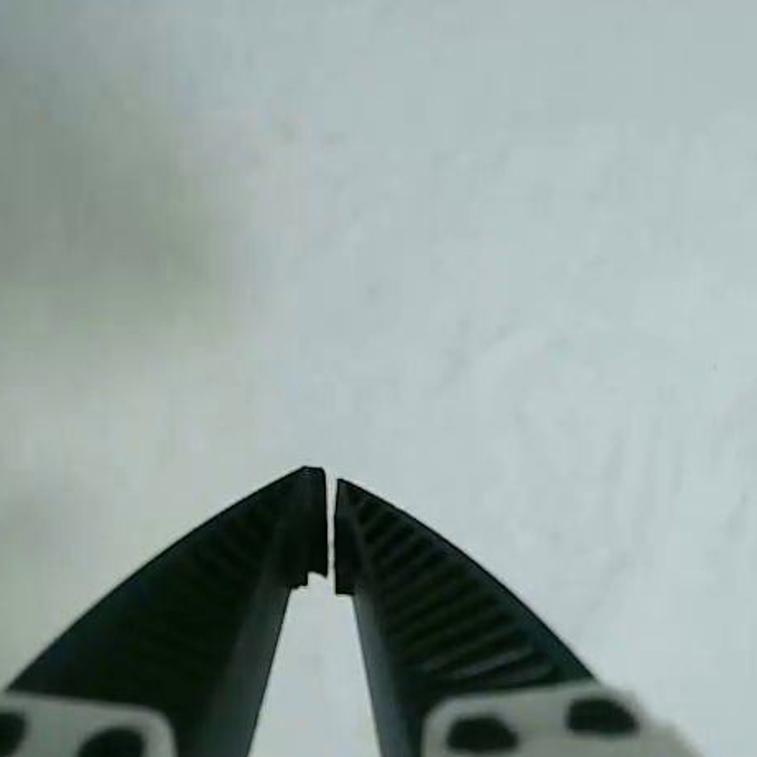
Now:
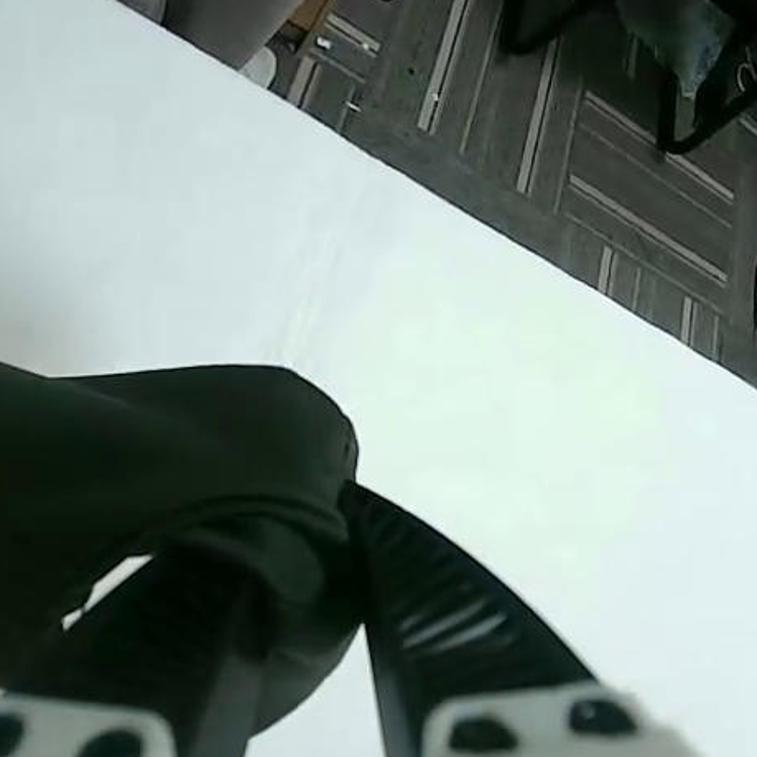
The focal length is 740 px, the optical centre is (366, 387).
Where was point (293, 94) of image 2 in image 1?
out of view
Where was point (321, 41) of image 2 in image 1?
out of view
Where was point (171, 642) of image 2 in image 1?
on the gripper
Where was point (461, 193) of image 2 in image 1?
out of view
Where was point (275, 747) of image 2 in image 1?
out of view
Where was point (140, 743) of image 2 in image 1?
on the gripper
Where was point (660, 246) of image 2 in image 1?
out of view
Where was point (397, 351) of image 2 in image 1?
out of view
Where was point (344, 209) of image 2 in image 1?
out of view
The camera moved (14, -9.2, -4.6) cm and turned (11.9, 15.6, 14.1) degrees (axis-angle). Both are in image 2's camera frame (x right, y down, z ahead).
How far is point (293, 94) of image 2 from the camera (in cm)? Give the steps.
In image 1: out of view, so can't triangulate
Depth by eye ~ 116.5 cm
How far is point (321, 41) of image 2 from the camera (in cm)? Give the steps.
In image 1: out of view, so can't triangulate
Depth by eye ~ 121.3 cm
